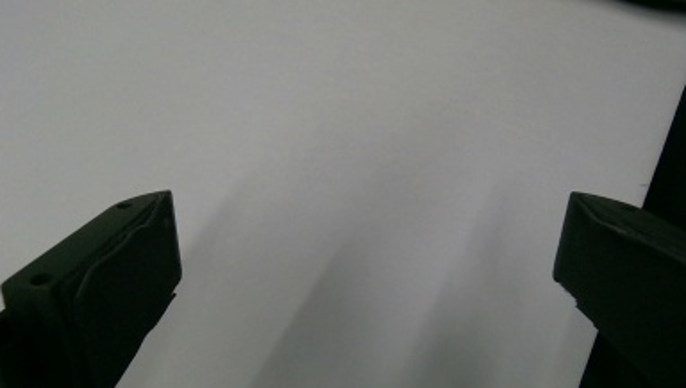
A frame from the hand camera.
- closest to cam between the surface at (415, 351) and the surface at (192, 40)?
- The surface at (415, 351) is closest.
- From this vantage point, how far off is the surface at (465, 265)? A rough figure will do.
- I'd estimate 140 mm.
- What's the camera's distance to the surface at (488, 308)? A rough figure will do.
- Close to 133 mm.
